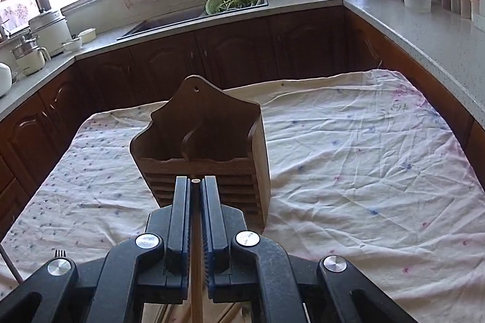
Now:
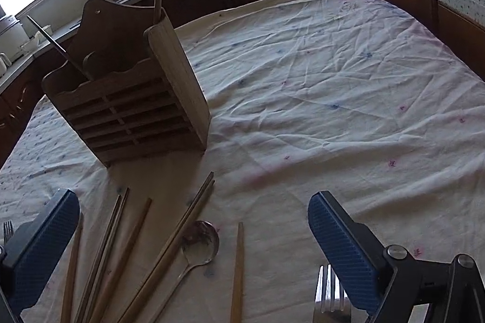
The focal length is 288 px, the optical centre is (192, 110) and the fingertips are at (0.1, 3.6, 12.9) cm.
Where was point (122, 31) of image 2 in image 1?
[214, 114]
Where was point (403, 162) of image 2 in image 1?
[414, 270]
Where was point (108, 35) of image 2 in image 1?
[200, 114]
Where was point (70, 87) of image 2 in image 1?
[159, 156]
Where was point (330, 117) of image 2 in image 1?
[369, 221]
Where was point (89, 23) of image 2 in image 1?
[185, 97]
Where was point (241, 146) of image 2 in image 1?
[295, 232]
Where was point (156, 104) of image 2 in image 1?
[238, 191]
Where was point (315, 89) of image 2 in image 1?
[361, 192]
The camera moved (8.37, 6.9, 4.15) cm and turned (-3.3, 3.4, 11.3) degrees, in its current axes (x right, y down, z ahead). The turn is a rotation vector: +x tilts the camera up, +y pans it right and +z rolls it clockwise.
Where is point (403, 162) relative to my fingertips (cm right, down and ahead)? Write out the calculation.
Match in image 1: (414, 270)
Lens distortion: too large to triangulate
Depth: about 18.2 cm
Right of the camera: about 17.0 cm
Down from the camera: about 4.2 cm
Offset = (right, down, depth) - fingertips = (17.0, 4.2, 18.2) - (0.1, 3.6, 12.9) = (16.9, 0.6, 5.3) cm
Would the fingertips close on that exact spot? no
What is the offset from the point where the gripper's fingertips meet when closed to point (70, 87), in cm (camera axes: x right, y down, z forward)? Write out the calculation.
Match in image 1: (159, 156)
Lens distortion: too large to triangulate
Depth: about 31.9 cm
Right of the camera: about -14.4 cm
Down from the camera: about -2.8 cm
Offset = (right, down, depth) - fingertips = (-14.4, -2.8, 31.9) - (0.1, 3.6, 12.9) = (-14.5, -6.4, 19.0) cm
Would the fingertips close on that exact spot? no
